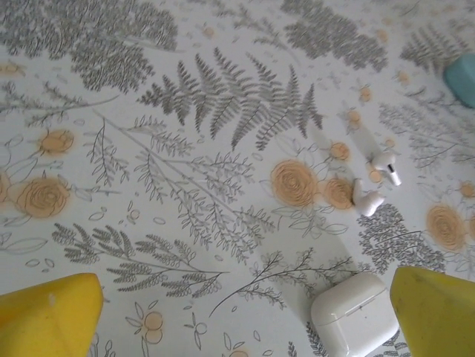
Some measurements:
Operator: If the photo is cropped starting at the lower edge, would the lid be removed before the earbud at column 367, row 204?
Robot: yes
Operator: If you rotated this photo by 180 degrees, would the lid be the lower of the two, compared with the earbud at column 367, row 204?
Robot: no
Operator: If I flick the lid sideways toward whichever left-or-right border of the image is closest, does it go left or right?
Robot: right
